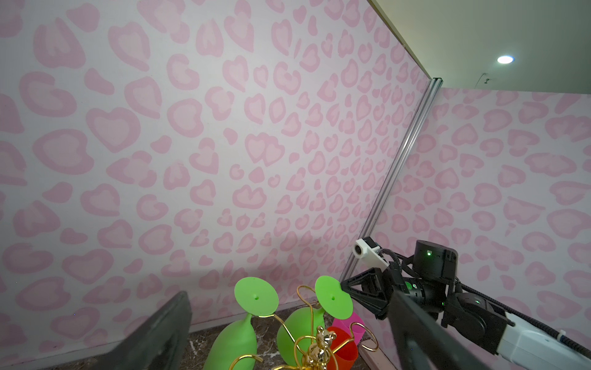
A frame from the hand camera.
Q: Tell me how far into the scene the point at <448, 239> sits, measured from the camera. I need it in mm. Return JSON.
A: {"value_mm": 724}
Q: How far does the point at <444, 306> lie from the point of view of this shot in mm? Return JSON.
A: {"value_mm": 370}
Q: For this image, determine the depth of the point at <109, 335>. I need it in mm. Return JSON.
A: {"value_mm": 480}
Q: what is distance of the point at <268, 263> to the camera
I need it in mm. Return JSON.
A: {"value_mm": 687}
